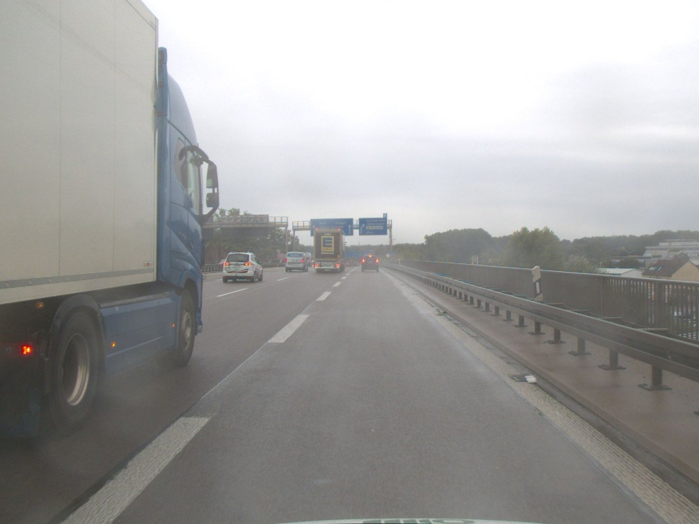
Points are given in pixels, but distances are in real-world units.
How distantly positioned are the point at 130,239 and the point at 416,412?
3.43 metres

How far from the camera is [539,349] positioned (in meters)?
10.9

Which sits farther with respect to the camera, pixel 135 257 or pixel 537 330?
pixel 537 330

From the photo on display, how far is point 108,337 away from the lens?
22.0ft

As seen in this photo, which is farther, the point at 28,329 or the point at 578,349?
the point at 578,349

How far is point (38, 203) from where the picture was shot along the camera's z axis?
520 cm

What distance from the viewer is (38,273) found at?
5.18 m

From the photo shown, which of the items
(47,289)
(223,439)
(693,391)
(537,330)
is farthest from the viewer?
(537,330)

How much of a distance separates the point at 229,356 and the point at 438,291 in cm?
1799

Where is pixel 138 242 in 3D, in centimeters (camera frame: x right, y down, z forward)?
(-230, -20, 782)

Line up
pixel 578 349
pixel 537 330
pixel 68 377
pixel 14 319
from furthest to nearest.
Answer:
pixel 537 330 → pixel 578 349 → pixel 68 377 → pixel 14 319

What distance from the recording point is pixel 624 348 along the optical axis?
7.56 metres

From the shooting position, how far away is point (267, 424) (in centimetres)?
659

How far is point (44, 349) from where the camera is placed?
5.41m

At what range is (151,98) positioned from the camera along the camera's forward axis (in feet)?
27.4

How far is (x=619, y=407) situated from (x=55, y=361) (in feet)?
16.7

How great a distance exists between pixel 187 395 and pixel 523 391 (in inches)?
150

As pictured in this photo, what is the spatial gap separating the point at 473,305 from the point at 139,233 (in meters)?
13.8

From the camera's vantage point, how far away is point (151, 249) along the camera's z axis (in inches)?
322

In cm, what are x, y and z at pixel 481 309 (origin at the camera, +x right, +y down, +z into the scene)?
(349, 121, 1852)

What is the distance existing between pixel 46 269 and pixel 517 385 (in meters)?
5.58

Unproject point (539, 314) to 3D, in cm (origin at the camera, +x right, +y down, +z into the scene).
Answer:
(313, 82, 1148)

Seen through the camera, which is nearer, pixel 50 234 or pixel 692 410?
pixel 50 234
